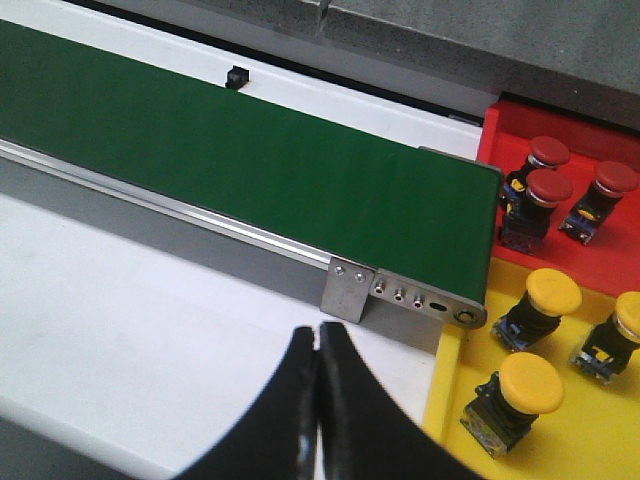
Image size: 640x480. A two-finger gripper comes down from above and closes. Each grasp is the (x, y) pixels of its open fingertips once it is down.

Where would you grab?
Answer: [[475, 365], [555, 439]]

